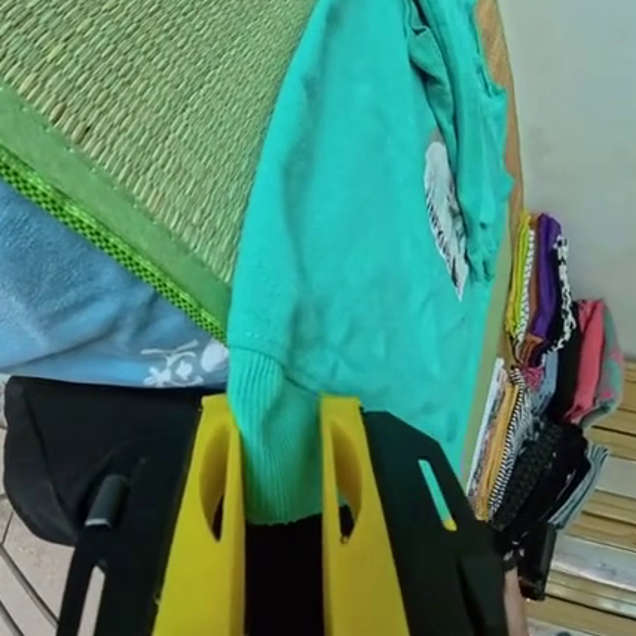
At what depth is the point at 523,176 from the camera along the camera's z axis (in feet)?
4.223

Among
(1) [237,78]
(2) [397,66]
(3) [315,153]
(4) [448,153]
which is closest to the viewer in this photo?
(1) [237,78]

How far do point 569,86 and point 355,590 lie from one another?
4.287 ft

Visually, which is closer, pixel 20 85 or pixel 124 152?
pixel 20 85

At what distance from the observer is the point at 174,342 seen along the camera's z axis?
0.635 ft

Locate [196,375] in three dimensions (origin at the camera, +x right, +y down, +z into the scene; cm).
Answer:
(-6.4, 2.8, 21.2)

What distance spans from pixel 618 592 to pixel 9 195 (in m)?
2.281

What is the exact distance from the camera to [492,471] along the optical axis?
967 millimetres

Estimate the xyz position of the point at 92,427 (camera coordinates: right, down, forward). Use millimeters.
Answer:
(-150, 67, 245)

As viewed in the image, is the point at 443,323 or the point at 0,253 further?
the point at 443,323

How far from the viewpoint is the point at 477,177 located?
1.886ft

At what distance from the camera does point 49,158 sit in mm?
109

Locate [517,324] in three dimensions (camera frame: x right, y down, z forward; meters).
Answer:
(0.625, -0.002, 1.241)

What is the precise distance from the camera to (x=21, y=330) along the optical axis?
0.174 metres

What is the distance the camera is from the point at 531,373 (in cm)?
145.8

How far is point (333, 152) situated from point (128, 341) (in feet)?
0.545

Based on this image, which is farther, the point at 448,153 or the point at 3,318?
the point at 448,153

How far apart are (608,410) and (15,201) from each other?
1.824 m

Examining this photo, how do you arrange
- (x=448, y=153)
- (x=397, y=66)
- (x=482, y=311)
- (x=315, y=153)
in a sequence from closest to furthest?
(x=315, y=153) < (x=397, y=66) < (x=448, y=153) < (x=482, y=311)

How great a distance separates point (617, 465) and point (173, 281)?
2194 mm

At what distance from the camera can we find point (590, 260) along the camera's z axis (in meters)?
1.471

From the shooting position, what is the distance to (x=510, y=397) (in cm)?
103.8

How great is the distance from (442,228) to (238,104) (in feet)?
1.219
